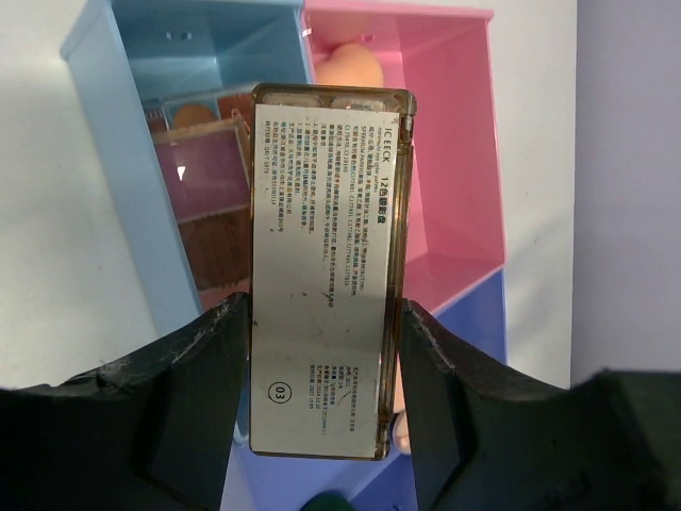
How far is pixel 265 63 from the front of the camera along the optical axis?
0.182 metres

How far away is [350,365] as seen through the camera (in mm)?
142

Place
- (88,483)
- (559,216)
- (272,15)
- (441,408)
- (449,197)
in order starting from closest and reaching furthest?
(88,483) < (441,408) < (272,15) < (449,197) < (559,216)

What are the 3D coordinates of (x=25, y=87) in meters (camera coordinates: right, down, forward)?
(-0.126, -0.069, 0.166)

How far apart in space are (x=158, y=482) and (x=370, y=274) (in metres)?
0.082

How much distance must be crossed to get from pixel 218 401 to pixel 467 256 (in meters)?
0.230

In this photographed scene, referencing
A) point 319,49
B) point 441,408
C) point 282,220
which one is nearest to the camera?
point 441,408

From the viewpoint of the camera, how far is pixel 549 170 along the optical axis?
1.682 feet

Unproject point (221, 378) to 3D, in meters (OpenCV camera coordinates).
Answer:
(-0.032, 0.032, 0.113)

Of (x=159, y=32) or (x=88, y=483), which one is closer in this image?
(x=88, y=483)

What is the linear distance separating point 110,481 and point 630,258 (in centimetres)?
68.1

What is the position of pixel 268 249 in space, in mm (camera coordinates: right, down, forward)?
(-23, -3, 134)

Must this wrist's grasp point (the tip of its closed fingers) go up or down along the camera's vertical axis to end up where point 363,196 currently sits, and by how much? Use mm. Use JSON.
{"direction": "up", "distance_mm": 36}

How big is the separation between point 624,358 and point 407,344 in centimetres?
64.8

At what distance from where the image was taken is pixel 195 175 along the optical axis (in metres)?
0.173

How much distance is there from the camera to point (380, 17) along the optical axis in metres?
0.194

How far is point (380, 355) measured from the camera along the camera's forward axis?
0.142 m

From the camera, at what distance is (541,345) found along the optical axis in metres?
0.554

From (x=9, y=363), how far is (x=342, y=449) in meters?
0.135

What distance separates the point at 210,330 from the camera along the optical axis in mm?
108

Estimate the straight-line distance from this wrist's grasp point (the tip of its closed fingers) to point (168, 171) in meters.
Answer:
0.084

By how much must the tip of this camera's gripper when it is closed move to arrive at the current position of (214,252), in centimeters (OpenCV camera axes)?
(-4.8, -1.9, 2.9)

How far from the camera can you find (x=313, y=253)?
135mm

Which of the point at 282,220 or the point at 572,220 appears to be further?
the point at 572,220

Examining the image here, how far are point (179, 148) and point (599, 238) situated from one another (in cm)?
61.3

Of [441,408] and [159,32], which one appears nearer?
[441,408]

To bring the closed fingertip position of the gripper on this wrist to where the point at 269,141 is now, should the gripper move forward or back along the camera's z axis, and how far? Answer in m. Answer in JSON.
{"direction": "back", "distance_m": 0.023}
